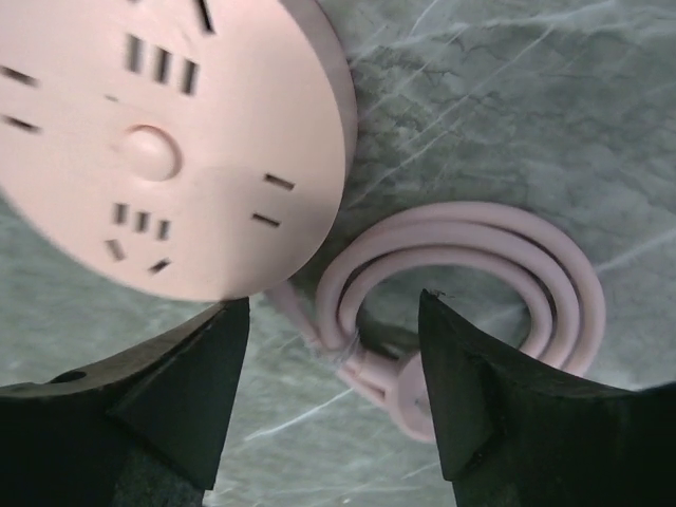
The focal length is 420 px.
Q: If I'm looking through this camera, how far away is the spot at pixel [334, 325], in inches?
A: The range from the camera to the spot at pixel [334, 325] is 6.2 in.
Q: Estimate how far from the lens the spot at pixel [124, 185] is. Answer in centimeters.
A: The z-distance from the camera to the spot at pixel [124, 185] is 11.2 cm.
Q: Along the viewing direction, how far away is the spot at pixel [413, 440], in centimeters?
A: The camera sees the spot at pixel [413, 440] at a depth of 21.8 cm.
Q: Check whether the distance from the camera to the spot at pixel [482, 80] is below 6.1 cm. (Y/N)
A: N.
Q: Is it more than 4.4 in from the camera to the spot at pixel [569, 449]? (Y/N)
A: N.
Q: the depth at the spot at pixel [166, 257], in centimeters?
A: The spot at pixel [166, 257] appears at a camera distance of 12.5 cm.
